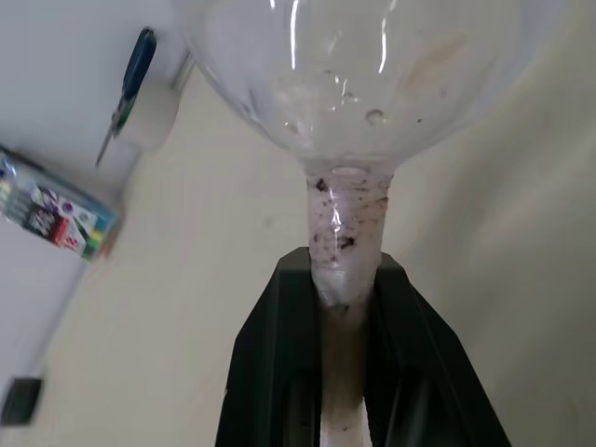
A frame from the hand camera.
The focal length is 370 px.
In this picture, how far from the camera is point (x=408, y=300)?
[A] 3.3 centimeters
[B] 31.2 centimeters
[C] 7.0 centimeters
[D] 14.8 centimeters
C
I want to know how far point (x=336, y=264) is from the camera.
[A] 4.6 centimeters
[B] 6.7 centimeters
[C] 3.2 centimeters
B
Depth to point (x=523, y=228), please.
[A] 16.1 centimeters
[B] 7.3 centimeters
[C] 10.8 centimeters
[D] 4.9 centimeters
C
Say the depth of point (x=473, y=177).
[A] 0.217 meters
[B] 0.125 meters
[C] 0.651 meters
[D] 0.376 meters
B
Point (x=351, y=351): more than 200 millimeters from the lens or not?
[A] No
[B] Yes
A
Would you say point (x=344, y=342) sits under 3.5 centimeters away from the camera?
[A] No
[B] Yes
A
